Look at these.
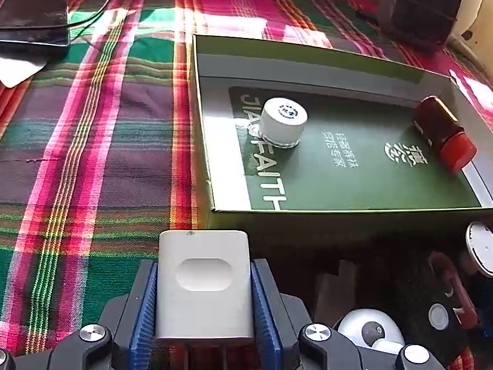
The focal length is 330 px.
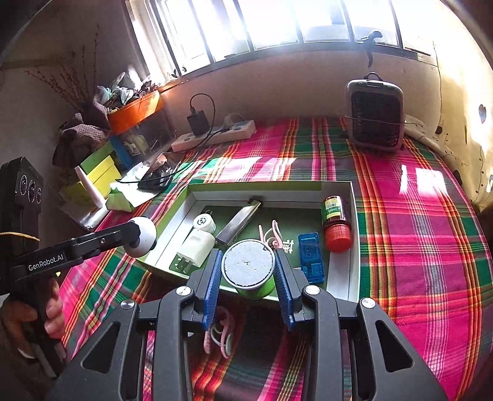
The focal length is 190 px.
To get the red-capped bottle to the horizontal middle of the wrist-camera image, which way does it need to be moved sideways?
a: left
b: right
a
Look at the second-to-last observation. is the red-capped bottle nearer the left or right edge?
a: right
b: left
a
